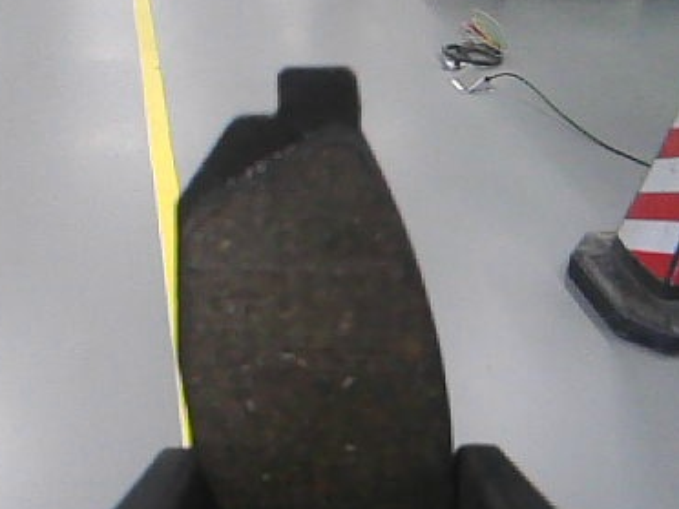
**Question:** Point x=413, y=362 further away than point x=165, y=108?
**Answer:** No.

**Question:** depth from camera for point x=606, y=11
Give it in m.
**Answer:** 3.53

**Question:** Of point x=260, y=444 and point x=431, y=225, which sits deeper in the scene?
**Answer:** point x=431, y=225

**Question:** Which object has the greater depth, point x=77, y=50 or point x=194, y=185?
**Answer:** point x=77, y=50

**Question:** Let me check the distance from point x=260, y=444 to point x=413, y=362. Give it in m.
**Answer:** 0.02

